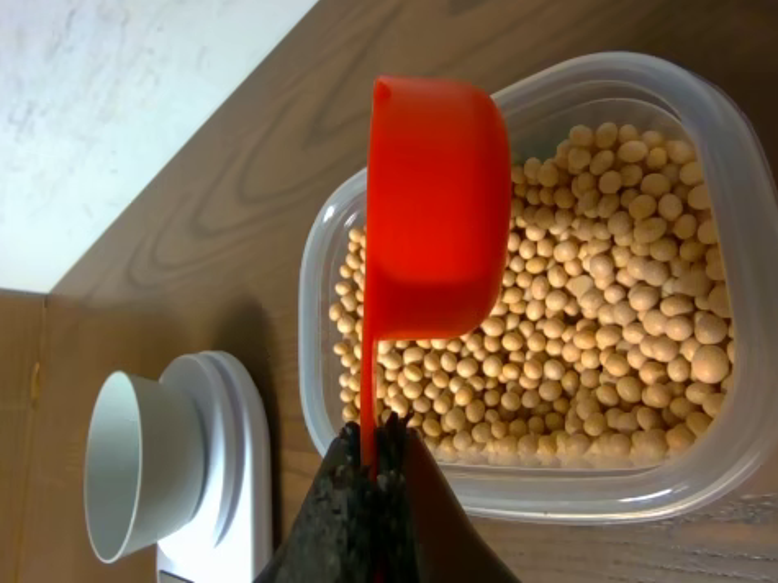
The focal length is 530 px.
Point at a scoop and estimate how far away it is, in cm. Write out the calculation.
Location: (438, 164)
Opposite edges: (366, 274), (500, 278)
Apparent size = sqrt((500 - 366)^2 + (278 - 274)^2) = 134 px
Real size ≈ 2.7 cm
Distance from the camera = focal length * real size / apparent size = 530 * 2.7 / 134 = 10.7 cm
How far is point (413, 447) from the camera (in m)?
0.081
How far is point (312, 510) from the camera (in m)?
0.072
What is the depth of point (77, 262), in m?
0.878
